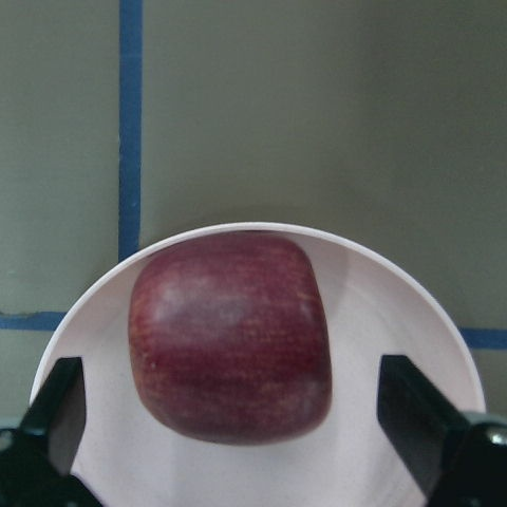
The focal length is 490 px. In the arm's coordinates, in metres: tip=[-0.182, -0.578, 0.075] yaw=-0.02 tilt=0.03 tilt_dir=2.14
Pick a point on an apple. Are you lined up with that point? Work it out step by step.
Apple: at (226, 330)
Where the gripper would land: (230, 371)
Offset right in the image ~ -0.001 m
Offset up in the image ~ 0.017 m
Image right, in the arm's axes = (cos(yaw), sin(yaw)) = (cos(-0.02), sin(-0.02)) = (1.000, -0.020)
Image up, in the arm's axes = (-sin(yaw), cos(yaw)) = (0.020, 1.000)
Move = offset right * image right + offset up * image up = -0.001 * (1.000, -0.020) + 0.017 * (0.020, 1.000) = (-0.001, 0.017) m
Target = tip + move = (-0.182, -0.578) + (-0.001, 0.017) = (-0.183, -0.561) m
Length of the move = sqrt((-0.001)**2 + 0.017**2) = 0.017 m
Lined up (within 0.02 m)? 0.017 < 0.02, so yes
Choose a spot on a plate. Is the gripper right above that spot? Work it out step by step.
Plate: at (135, 464)
Where the gripper would land: (230, 371)
Offset right in the image ~ -0.043 m
Offset up in the image ~ -0.077 m
Image right, in the arm's axes = (cos(yaw), sin(yaw)) = (cos(-0.02), sin(-0.02)) = (1.000, -0.020)
Image up, in the arm's axes = (-sin(yaw), cos(yaw)) = (0.020, 1.000)
Move = offset right * image right + offset up * image up = -0.043 * (1.000, -0.020) + (-0.077) * (0.020, 1.000) = (-0.045, -0.076) m
Target = tip + move = (-0.182, -0.578) + (-0.045, -0.076) = (-0.227, -0.654) m
Length of the move = sqrt((-0.045)**2 + (-0.076)**2) = 0.088 m
Lined up (within 0.02 m)? 0.088 >= 0.02, so no
